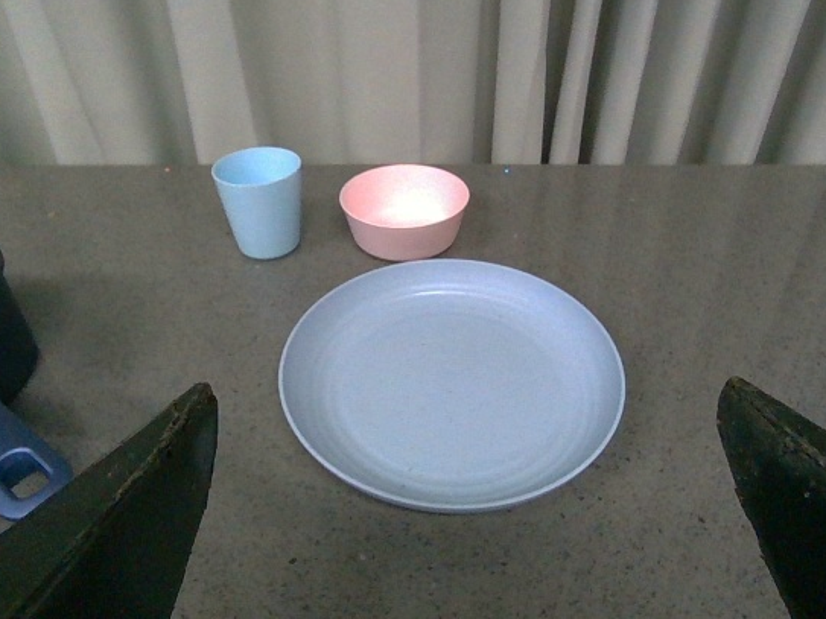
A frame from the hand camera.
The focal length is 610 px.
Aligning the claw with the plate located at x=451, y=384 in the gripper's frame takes 1.5 centimeters right and 21.1 centimeters down.
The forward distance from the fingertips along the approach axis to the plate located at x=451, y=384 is 24.2 centimeters.
